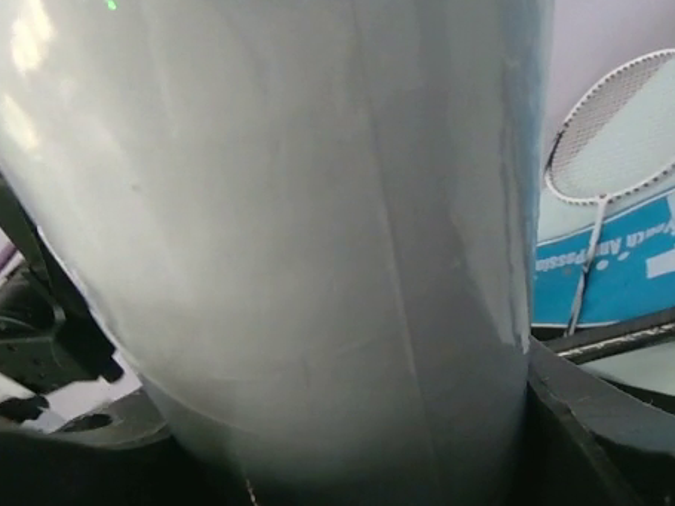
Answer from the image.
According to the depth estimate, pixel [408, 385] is 69 millimetres from the camera.
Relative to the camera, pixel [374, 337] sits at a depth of 66 millimetres.
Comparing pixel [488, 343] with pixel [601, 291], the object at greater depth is pixel [601, 291].
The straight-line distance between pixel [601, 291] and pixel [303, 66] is 533 millimetres.
